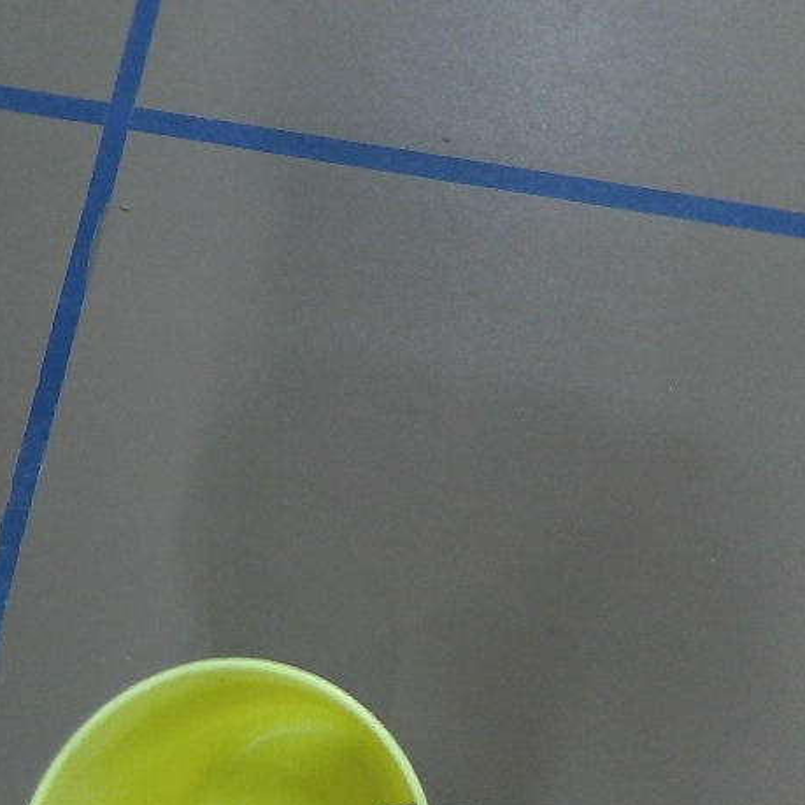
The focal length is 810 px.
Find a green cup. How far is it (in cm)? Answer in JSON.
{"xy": [227, 749], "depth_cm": 22.2}
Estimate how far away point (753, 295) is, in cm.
31.1
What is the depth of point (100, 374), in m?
0.318
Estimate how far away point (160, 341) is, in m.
0.319
